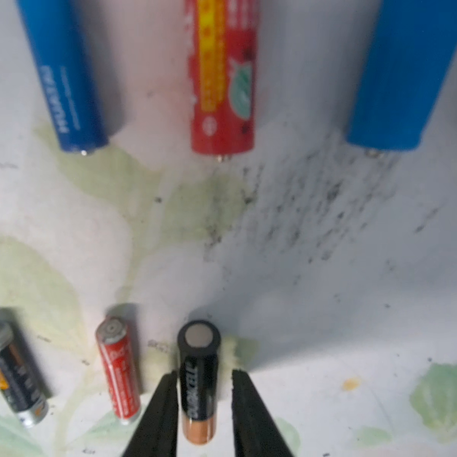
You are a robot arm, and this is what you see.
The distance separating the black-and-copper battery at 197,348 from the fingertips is 1.0 inches.
